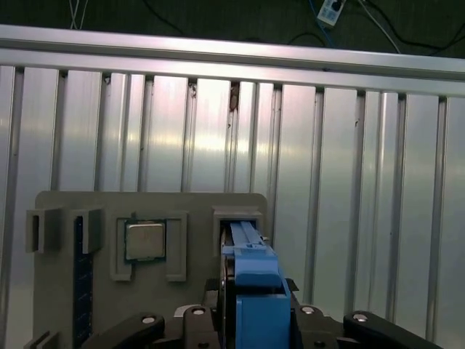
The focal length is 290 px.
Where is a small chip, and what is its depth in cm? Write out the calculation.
Position in the image: (144, 235)
Opposite edges: (145, 221), (145, 260)
Span in the image = 260 - 221 = 39 px
Real span ≈ 3.4 cm
Depth = focal length × real span / span in the image = 290 × 3.4 / 39 = 25.3 cm
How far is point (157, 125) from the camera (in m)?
0.268
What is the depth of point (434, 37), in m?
1.144
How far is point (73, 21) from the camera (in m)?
1.100
